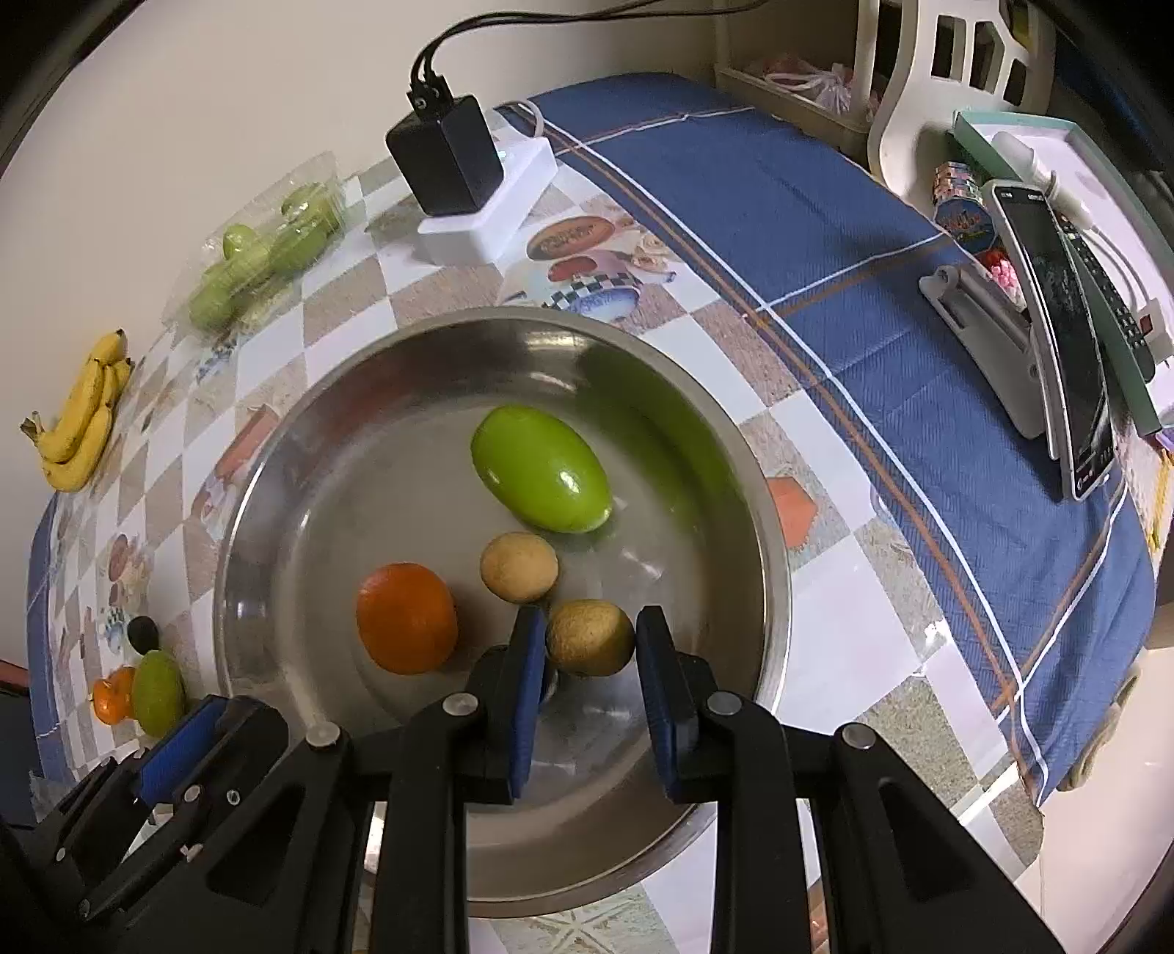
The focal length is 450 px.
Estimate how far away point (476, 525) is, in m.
0.176
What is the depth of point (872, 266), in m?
0.191
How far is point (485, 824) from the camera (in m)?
0.135
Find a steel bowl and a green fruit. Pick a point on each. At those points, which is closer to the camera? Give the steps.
Steel bowl: at (365, 478), depth ~ 19.1 cm
Green fruit: at (536, 465), depth ~ 14.6 cm
Depths: 14.6 < 19.1
Closer: green fruit
